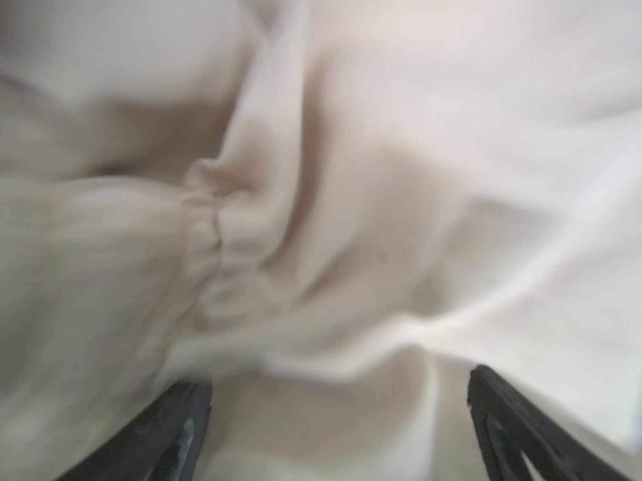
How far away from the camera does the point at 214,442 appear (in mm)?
98

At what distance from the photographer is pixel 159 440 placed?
0.247 feet

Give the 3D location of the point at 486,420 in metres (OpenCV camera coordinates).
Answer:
(0.053, 0.054, 0.085)

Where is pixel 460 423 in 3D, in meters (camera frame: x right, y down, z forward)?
(0.058, 0.071, 0.111)

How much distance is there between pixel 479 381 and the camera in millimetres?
88

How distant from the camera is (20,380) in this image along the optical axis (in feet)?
0.28

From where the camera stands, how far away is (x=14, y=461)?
0.272 feet

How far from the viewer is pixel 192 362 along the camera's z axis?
94 mm

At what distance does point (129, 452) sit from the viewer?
0.07 m

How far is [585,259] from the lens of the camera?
11.4 centimetres

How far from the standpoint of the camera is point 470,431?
0.11 m

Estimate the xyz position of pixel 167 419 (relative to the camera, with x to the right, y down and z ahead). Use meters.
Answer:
(-0.042, 0.046, 0.078)
